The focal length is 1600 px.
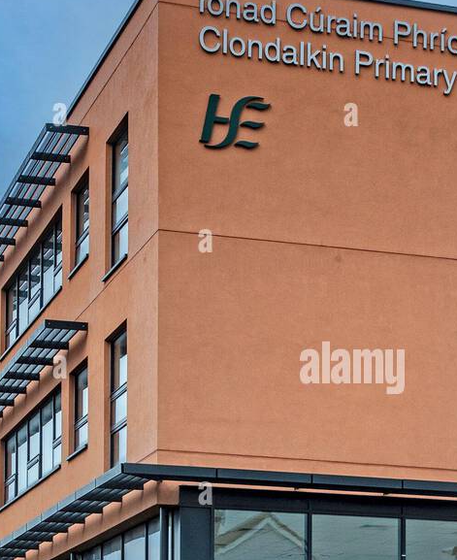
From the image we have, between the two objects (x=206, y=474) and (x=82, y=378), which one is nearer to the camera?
(x=206, y=474)

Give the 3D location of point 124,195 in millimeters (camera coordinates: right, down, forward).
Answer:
(-1823, -1479, 28728)

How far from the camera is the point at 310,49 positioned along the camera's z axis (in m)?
27.2

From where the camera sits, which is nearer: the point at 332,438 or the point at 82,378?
the point at 332,438

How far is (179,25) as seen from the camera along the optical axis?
26524mm

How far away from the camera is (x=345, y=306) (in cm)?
2641

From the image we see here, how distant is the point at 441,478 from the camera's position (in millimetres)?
26218

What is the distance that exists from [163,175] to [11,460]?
14.5 metres

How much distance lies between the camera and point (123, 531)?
27.4 m

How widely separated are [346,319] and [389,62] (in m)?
4.56

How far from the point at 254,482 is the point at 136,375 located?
2988 mm

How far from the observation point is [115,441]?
28.4 meters

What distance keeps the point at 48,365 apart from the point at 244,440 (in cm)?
908

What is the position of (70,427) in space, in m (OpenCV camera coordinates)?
(-3.12, 2.91, 31.75)

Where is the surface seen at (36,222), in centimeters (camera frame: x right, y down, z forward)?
(-421, -124, 3588)

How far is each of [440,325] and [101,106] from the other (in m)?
7.80

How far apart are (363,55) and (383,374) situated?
5455 millimetres

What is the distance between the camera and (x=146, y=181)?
87.2ft

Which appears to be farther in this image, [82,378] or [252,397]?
[82,378]

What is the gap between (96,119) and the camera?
99.8 feet

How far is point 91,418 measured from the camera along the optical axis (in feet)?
96.5
